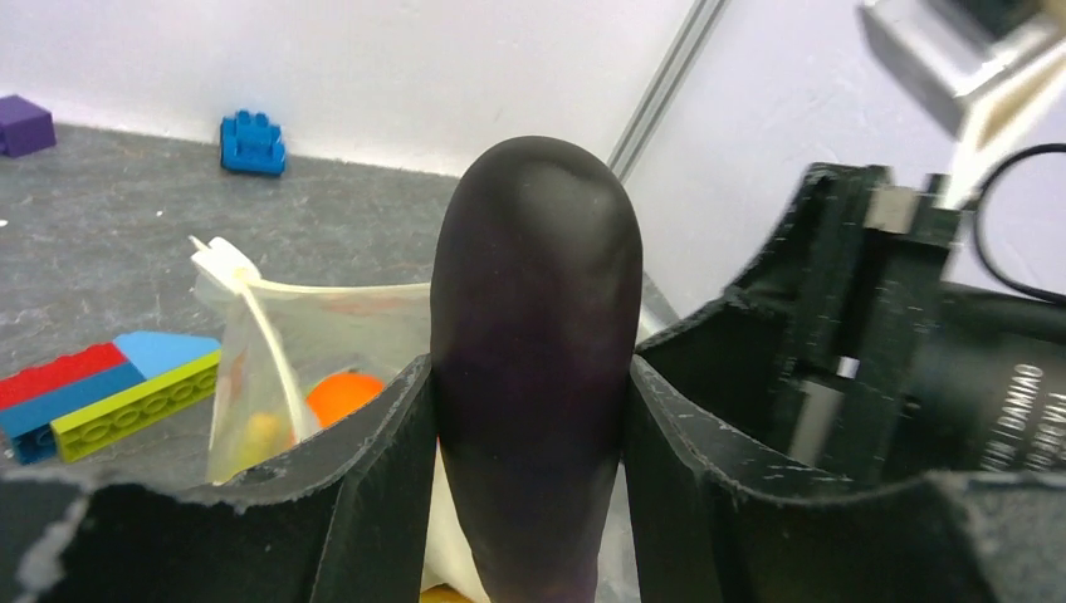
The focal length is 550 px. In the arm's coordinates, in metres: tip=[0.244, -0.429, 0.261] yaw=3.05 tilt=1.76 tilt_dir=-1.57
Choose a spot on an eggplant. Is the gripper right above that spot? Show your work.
Eggplant: at (534, 251)
Going straight down, the gripper lands at: (534, 370)
Gap right in the image ≈ -0.020 m
Gap up in the image ≈ -0.016 m (measured parallel to the ground, though from here the point appears above the landing spot)
Image right, in the arm's axes = (cos(yaw), sin(yaw)) = (cos(3.05), sin(3.05)) = (-0.996, 0.091)
Image up, in the arm's axes = (-sin(yaw), cos(yaw)) = (-0.091, -0.996)
Move = gap right · image right + gap up · image up = -0.020 · (-0.996, 0.091) + (-0.016) · (-0.091, -0.996) = (0.021, 0.014) m
Goal = tip + move = (0.244, -0.429) + (0.021, 0.014) = (0.265, -0.415) m
Length of the move = √(0.021² + 0.014²) = 0.025 m
Lined up (within 0.02 m)? 0.025 ≥ 0.02, so no
